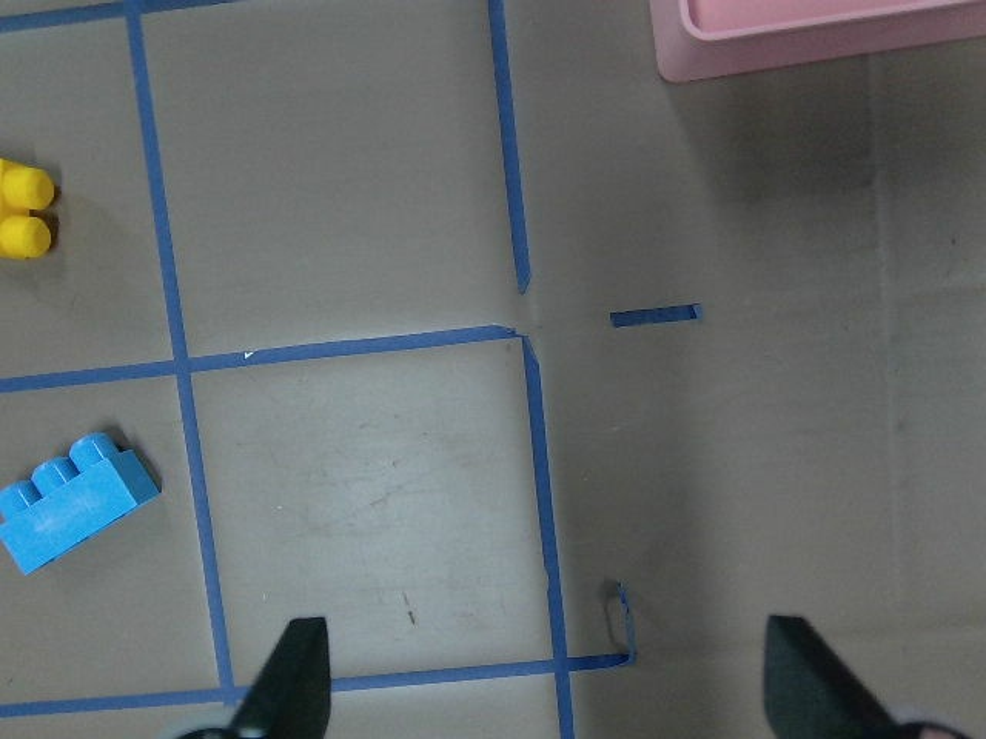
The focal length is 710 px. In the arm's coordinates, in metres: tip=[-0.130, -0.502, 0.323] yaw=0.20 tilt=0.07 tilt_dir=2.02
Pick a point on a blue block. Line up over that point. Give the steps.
Blue block: pixel (83, 491)
Spot straight below the gripper: (527, 433)
Gap right in the image ≈ -0.294 m
Gap up in the image ≈ -0.031 m
Image right, in the arm's axes = (cos(yaw), sin(yaw)) = (cos(0.20), sin(0.20)) = (0.980, 0.199)
Image up, in the arm's axes = (-sin(yaw), cos(yaw)) = (-0.199, 0.980)
Move = gap right · image right + gap up · image up = -0.294 · (0.980, 0.199) + (-0.031) · (-0.199, 0.980) = (-0.282, -0.089) m
New position = tip + move = (-0.130, -0.502) + (-0.282, -0.089) = (-0.412, -0.591) m
Distance to move = √((-0.282)² + (-0.089)²) = 0.296 m
Lined up before moving (within 0.02 m)? 0.296 ≥ 0.02, so no
